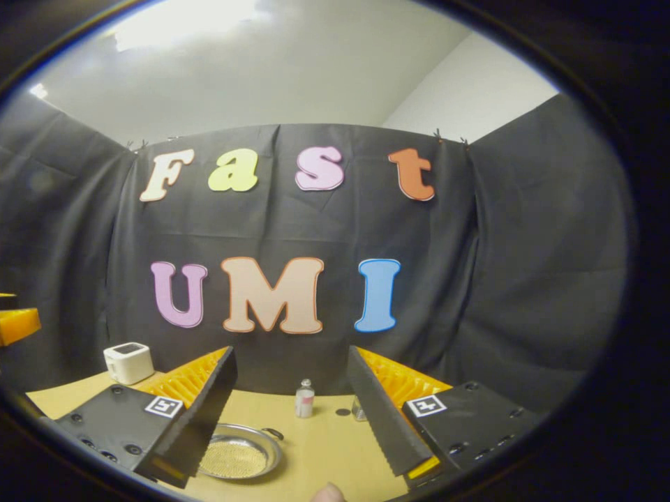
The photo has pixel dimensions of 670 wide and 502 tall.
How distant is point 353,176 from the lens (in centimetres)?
86.5

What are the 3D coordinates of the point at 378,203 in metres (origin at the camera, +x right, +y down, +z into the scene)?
(0.176, -0.211, 0.853)

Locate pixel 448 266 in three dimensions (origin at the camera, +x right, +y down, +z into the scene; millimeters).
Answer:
(458, 66, 816)

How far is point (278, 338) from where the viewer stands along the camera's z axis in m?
0.74

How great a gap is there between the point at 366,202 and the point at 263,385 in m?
0.92

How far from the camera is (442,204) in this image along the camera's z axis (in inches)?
34.52

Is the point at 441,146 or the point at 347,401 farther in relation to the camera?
the point at 441,146

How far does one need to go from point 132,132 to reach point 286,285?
1.82 meters

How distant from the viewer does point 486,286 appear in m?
0.73

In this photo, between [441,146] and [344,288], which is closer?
[344,288]

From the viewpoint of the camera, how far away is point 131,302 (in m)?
0.67

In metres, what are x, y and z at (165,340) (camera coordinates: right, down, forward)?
(-0.689, 0.433, 0.666)

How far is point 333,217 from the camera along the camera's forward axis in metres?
0.83

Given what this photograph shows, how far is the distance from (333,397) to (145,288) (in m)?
0.96

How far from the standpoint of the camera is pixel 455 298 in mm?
813

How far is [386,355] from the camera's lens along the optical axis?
2.517 ft

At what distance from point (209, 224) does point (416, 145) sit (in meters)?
1.03

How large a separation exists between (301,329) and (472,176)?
1115 millimetres

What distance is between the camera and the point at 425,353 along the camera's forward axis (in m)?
0.79

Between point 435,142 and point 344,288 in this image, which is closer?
point 344,288

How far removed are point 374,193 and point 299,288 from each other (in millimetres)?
505
